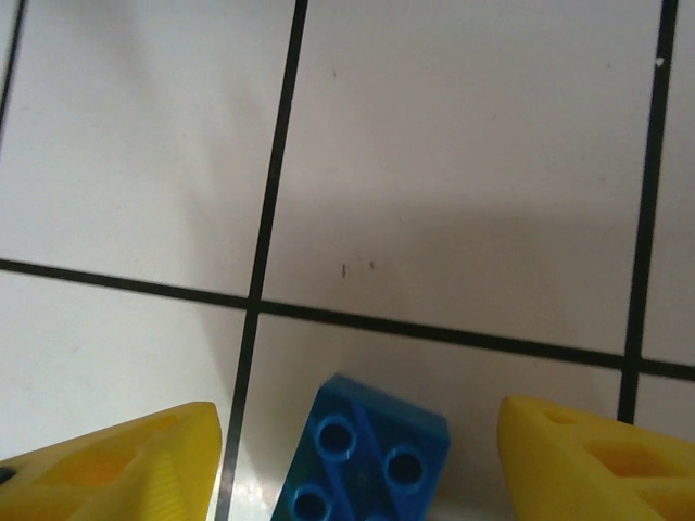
In this image, the depth of the point at (325, 389) is roughly 103 mm.
Behind the loose blue brick seen at (369, 433), at a greater camera distance, sits the smooth white tiled floor seen at (456, 163), by 21 mm.
The direct distance between the smooth white tiled floor seen at (456, 163) and the loose blue brick seen at (369, 433) works out to 73 mm.
